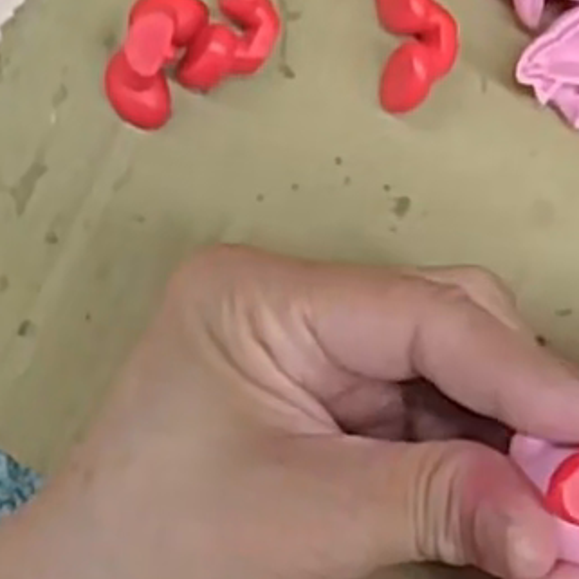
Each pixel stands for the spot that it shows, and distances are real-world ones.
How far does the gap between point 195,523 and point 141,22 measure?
0.376ft

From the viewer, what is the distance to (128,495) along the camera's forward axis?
212 millimetres

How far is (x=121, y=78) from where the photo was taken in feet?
0.879

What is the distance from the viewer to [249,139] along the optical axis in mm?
276

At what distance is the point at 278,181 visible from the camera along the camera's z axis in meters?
0.277

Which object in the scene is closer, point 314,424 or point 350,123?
point 314,424

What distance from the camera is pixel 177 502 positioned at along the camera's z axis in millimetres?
209

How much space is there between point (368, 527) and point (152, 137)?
0.112 m

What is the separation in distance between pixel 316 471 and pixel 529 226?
104 millimetres

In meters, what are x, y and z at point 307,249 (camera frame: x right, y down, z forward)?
(0.004, -0.009, 0.277)

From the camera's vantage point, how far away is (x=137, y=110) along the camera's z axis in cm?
27.0

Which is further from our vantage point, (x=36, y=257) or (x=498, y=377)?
(x=36, y=257)

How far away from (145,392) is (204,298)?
2.1cm

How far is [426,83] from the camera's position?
10.63 inches

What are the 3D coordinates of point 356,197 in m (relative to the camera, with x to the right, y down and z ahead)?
(0.016, -0.022, 0.279)

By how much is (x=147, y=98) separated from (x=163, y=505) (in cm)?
10.2

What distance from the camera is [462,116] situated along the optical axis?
11.12 inches

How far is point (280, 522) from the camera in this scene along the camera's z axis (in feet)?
0.678

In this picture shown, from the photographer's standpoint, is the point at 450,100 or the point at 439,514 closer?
the point at 439,514

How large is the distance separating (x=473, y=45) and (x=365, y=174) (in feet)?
0.135

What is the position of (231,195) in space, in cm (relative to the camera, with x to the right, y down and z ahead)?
(-1.3, -2.2, 27.6)
